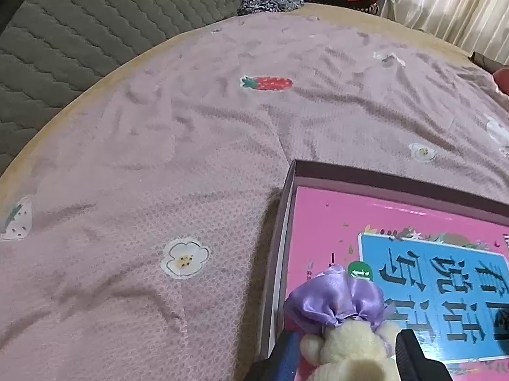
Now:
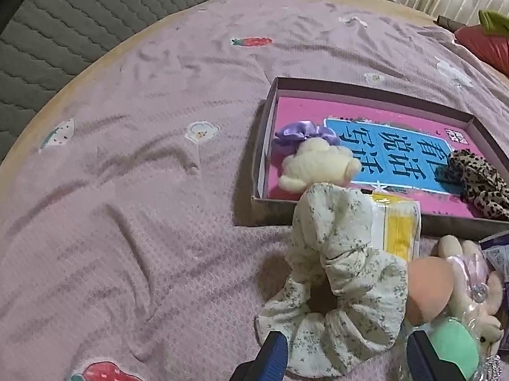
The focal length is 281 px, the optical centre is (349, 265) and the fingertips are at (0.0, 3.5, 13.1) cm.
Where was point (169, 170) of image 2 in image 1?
[144, 318]
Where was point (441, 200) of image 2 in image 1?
[499, 371]
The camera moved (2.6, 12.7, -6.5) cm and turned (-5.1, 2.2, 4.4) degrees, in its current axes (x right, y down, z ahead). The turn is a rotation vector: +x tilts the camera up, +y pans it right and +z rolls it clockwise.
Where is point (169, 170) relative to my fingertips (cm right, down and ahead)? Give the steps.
Same point in image 1: (144, 318)
Lens distortion: too large to triangulate
Depth by eye ~ 21.4 cm
Right of the camera ~ -16.9 cm
Down from the camera ~ -9.0 cm
From the fingertips = (right, down, depth) - fingertips = (-16.9, -9.0, 21.4) - (0.0, 3.5, 13.1) = (-16.9, -12.5, 8.3) cm
Between the fingers? no
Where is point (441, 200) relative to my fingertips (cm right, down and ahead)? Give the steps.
Same point in image 1: (499, 371)
Lens distortion: too large to triangulate
Depth by eye ~ 27.2 cm
Right of the camera ~ 9.5 cm
Down from the camera ~ -6.7 cm
From the fingertips = (right, down, depth) - fingertips = (9.5, -6.7, 27.2) - (0.0, 3.5, 13.1) = (9.5, -10.2, 14.1) cm
Between the fingers? no
